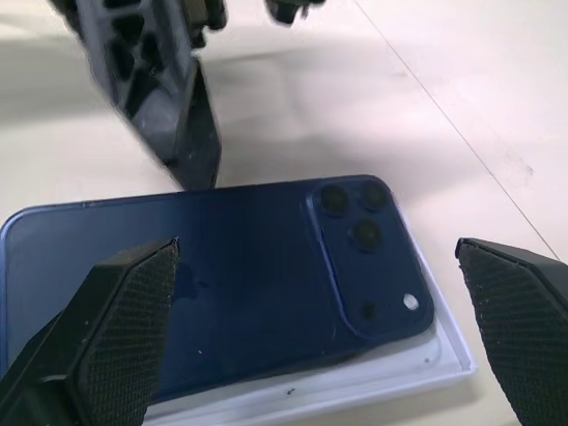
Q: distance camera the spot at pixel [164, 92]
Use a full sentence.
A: The distance between the lens and the spot at pixel [164, 92] is 11.5 centimeters.
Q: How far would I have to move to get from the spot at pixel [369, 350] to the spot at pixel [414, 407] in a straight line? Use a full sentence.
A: From the spot at pixel [369, 350] to the spot at pixel [414, 407] it is 2.7 centimeters.
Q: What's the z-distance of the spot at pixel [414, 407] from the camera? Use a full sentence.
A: By my estimate, the spot at pixel [414, 407] is 15.7 centimeters from the camera.
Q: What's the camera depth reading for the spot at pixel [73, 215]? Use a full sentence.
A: The z-distance from the camera to the spot at pixel [73, 215] is 14.9 centimeters.
